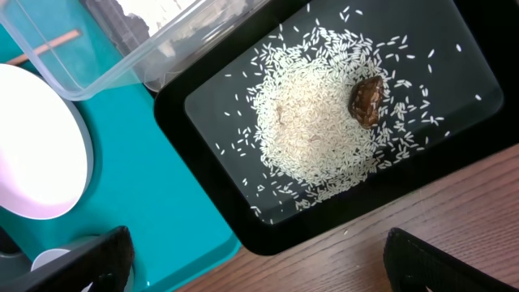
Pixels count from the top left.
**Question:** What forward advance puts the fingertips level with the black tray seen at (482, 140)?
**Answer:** approx. 12.4 cm

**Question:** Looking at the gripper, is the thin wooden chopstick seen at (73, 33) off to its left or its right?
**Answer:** left

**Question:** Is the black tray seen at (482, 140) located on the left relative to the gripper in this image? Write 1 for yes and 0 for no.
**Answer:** 0

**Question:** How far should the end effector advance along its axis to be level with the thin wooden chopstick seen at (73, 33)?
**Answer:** approx. 16.3 cm

